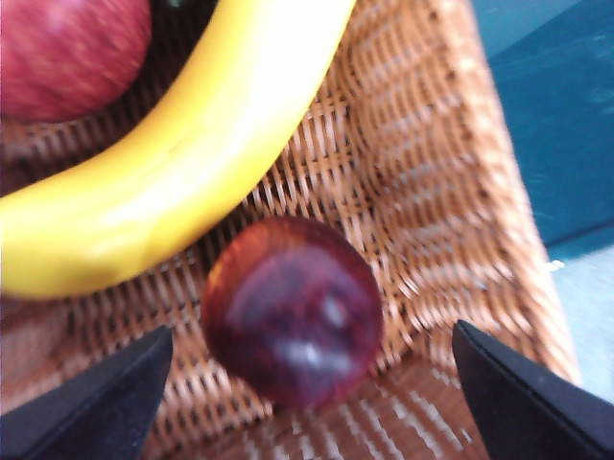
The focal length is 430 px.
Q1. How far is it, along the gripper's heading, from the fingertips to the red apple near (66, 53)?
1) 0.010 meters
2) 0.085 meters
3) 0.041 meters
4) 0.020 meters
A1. 4

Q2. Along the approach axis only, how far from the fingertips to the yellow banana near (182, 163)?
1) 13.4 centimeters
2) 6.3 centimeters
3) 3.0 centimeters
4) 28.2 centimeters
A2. 3

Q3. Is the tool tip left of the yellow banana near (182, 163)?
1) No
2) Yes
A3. 1

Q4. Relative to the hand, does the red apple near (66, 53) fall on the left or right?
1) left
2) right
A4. 1

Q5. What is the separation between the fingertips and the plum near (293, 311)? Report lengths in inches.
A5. 0.4 inches

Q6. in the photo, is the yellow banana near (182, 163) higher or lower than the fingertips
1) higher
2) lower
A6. 1

